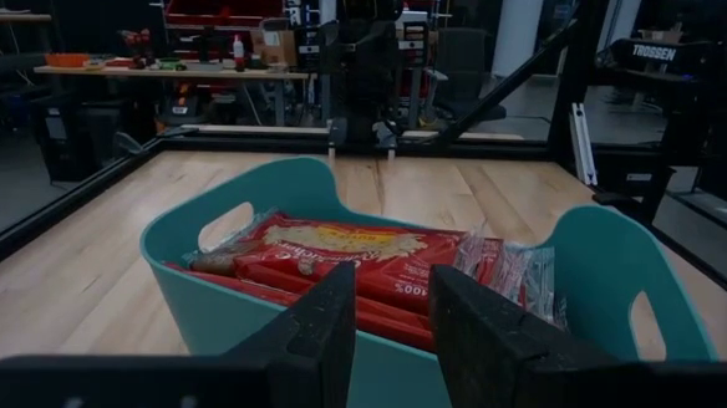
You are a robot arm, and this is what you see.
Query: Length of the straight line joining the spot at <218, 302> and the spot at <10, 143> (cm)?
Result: roughly 454.5 cm
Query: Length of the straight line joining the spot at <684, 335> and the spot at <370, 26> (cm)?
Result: roughly 50.2 cm
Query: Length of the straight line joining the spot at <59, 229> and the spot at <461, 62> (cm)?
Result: roughly 342.0 cm
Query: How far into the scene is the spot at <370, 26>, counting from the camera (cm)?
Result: Approximately 55.4 cm.
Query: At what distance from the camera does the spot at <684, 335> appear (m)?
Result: 0.171 m.
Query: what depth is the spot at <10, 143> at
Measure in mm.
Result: It's 3516 mm away.
